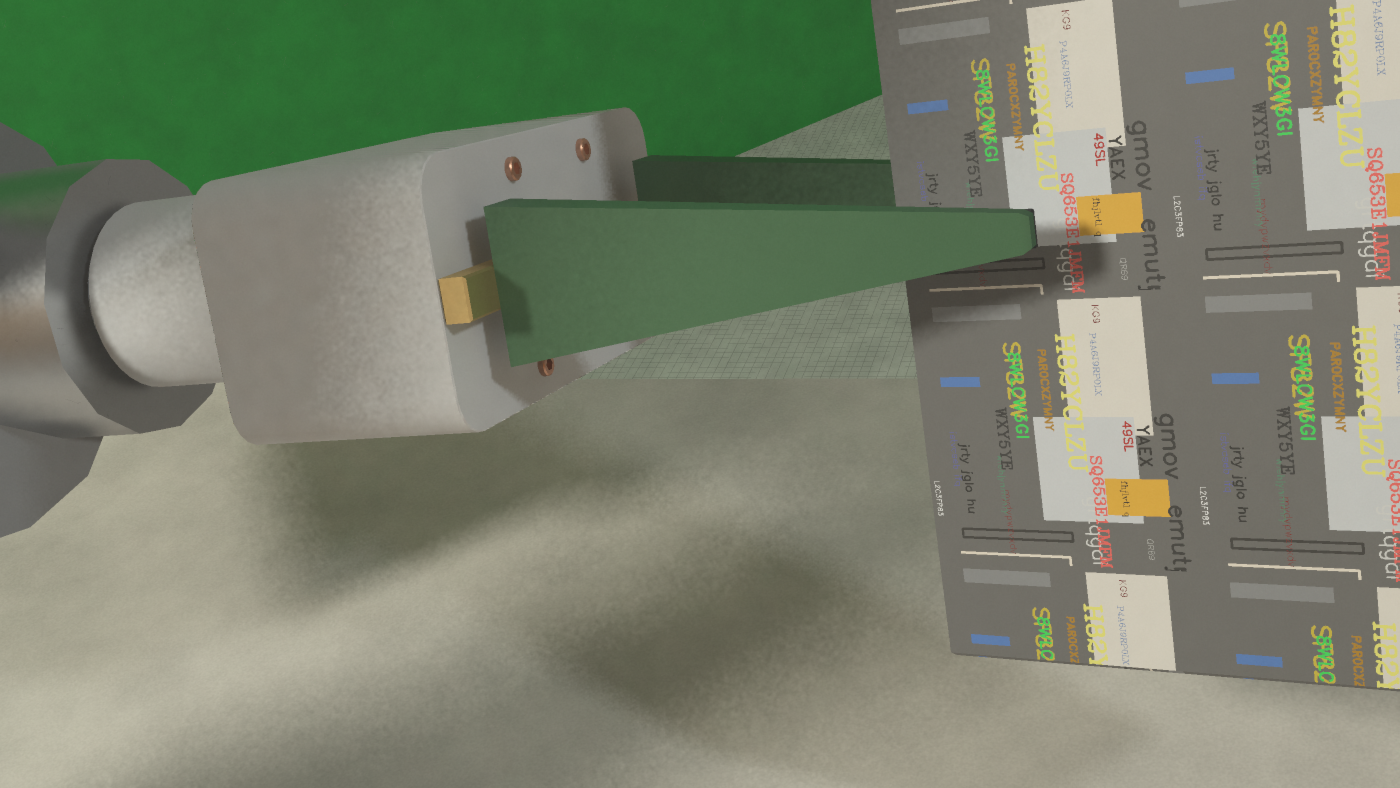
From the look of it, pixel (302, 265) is 33.3 centimetres from the camera.
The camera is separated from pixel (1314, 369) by 29.8 centimetres.
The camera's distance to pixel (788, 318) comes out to 231.8 centimetres.
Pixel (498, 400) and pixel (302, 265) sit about 4.6 centimetres from each other.
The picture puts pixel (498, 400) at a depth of 34.3 centimetres.
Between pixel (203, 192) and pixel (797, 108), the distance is 254.5 centimetres.
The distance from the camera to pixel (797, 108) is 283.7 centimetres.
